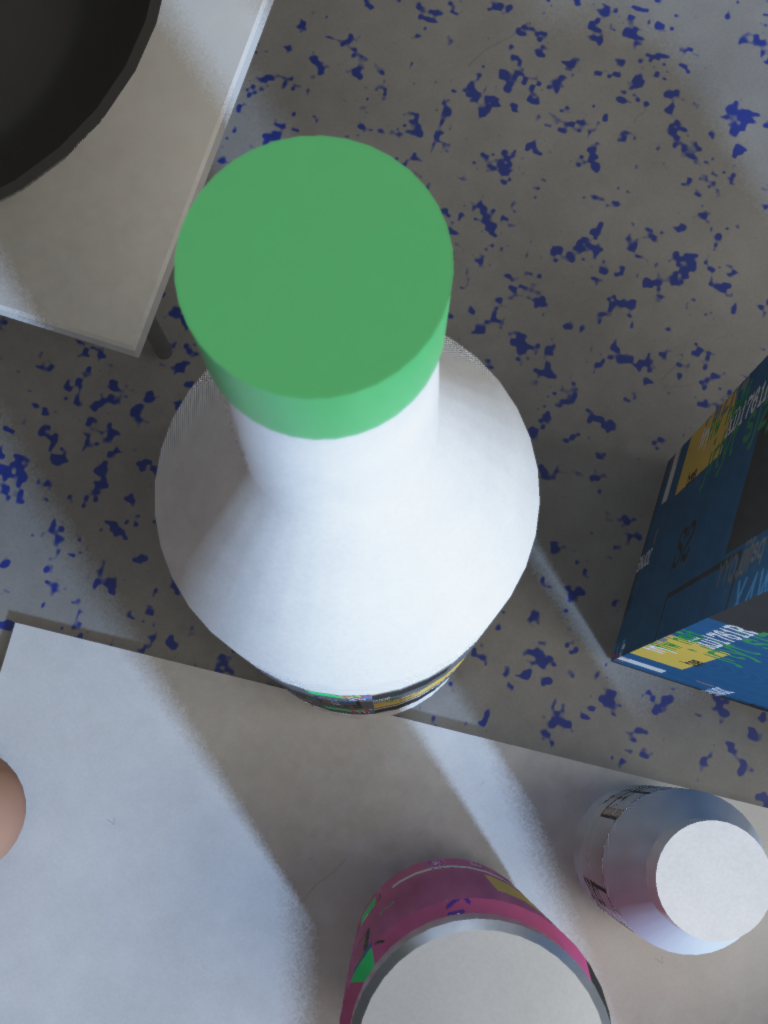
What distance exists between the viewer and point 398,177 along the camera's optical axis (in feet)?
0.446

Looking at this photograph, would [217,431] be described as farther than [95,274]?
No

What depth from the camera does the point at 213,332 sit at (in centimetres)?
13.3

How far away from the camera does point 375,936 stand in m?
0.297

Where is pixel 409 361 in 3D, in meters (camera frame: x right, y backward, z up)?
(0.003, -0.132, 0.016)

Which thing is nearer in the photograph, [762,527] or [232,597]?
[232,597]

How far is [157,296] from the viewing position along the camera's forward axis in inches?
14.01

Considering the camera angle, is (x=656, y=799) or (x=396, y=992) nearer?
(x=396, y=992)

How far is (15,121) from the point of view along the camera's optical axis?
14.09 inches

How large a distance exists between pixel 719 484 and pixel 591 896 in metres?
0.147

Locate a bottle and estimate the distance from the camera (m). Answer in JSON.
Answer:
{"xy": [337, 434], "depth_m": 0.146}

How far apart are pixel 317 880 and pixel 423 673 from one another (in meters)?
0.183

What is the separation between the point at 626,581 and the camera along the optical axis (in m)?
0.433

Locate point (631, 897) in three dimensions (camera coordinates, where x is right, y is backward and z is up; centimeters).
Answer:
(6.7, -34.1, -10.5)

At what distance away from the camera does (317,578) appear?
0.682ft

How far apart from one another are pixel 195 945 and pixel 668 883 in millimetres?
166

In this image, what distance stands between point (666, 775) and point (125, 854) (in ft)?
0.598

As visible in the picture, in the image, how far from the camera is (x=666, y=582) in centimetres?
36.8
